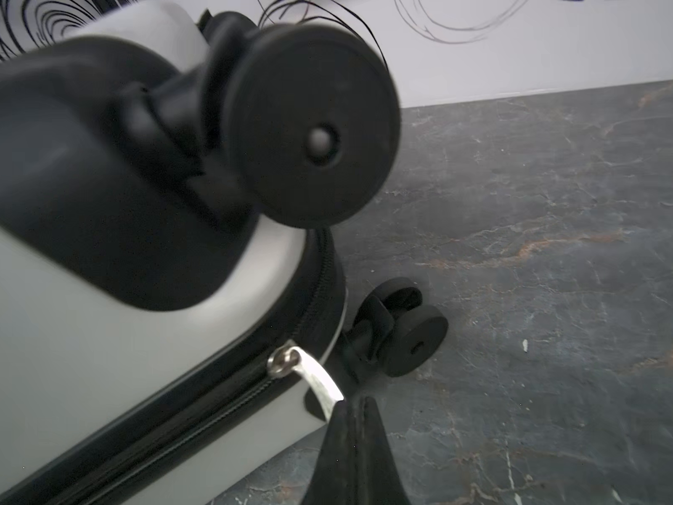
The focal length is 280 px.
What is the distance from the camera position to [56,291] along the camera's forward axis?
8.2cm

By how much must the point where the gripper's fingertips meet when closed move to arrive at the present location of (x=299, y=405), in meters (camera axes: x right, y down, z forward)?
(-0.026, 0.027, 0.059)

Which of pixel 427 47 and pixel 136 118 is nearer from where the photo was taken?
pixel 136 118

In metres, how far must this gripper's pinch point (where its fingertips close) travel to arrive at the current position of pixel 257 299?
0.05

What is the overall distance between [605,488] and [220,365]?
0.21m

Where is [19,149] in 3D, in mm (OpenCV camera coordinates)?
(-80, -24, 76)

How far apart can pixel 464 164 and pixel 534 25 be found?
20.3cm

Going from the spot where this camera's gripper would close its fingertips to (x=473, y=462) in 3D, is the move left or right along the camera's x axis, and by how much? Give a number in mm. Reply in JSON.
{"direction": "right", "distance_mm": 79}

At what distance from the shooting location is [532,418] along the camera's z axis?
0.17m

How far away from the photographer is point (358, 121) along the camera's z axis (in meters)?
0.08

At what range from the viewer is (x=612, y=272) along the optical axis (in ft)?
0.69

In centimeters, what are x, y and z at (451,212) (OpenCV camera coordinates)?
(13.0, -4.2, 30.9)

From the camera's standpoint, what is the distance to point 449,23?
0.40 metres

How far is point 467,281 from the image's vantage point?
0.25 m

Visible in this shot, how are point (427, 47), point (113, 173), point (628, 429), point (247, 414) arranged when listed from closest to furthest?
point (113, 173) < point (247, 414) < point (628, 429) < point (427, 47)

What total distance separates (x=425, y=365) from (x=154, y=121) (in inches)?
8.44

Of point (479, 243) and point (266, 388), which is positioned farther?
point (479, 243)

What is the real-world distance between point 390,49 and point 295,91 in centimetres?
49.3

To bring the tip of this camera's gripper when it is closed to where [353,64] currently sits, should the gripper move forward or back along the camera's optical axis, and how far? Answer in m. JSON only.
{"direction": "back", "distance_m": 0.020}

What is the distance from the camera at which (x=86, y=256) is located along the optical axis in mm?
82

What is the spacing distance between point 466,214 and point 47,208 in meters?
0.31

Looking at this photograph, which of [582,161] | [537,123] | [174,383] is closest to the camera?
[174,383]

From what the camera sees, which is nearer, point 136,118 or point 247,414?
point 136,118

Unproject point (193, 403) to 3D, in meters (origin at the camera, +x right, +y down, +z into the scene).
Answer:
(-0.056, 0.056, 0.115)

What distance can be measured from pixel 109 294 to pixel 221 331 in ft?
0.12

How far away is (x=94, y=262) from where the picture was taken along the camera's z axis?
8.3 cm

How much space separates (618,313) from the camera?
0.19 meters
